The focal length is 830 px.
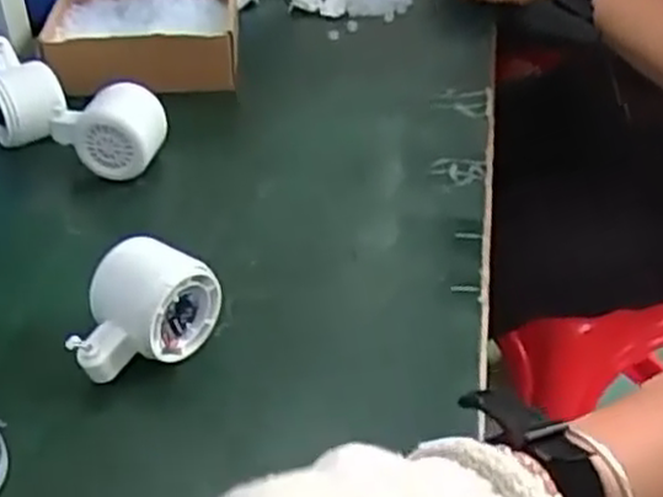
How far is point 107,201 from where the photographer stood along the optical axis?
1.960 ft

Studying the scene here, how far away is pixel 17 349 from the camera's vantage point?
480 millimetres

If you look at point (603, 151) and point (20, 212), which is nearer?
point (20, 212)

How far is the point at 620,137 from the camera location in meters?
0.900

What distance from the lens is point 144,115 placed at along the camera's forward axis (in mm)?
604

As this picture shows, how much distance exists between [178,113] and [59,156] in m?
0.112

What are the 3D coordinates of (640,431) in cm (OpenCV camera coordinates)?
(11.8, 7.1, 33.0)

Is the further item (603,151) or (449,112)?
(603,151)

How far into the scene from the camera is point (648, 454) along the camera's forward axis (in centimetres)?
32.6

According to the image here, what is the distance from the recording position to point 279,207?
0.579m

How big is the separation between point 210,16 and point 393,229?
13.50 inches

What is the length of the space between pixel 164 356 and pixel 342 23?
503 mm

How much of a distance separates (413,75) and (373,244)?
10.13 inches

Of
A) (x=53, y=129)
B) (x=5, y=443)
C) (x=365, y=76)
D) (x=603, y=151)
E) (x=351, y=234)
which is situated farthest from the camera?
(x=603, y=151)

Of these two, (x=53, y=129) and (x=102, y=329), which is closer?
(x=102, y=329)

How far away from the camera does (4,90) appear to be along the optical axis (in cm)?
63.1

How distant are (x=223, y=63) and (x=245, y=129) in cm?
7.0

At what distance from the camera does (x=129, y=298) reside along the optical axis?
0.431 metres

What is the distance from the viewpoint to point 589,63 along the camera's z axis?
85.6 centimetres

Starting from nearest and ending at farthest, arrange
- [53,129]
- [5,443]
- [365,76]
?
[5,443] → [53,129] → [365,76]

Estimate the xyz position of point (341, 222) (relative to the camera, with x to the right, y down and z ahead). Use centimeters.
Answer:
(0.6, -1.8, 56.5)

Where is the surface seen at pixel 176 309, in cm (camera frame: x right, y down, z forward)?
(-8.3, 3.3, 43.9)

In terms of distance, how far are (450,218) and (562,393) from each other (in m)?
0.559
